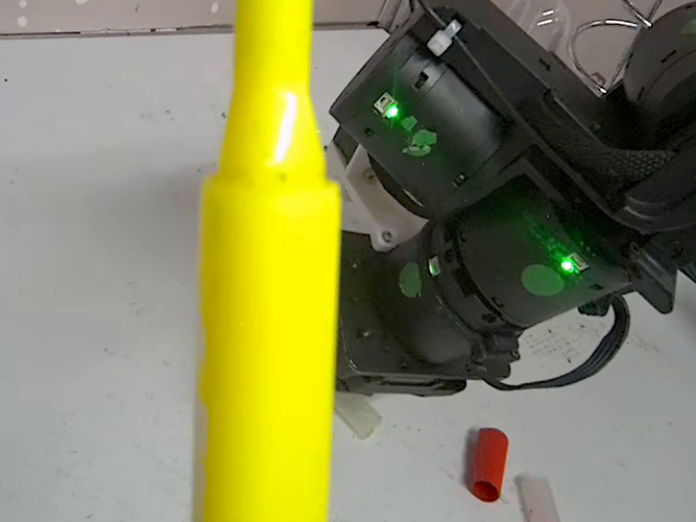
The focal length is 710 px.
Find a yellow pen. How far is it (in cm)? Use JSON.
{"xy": [270, 228], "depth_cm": 6.5}
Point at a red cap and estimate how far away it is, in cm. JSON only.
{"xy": [486, 457], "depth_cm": 39.2}
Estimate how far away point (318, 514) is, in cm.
6.9
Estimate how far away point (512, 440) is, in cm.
43.0
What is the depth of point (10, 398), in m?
0.35
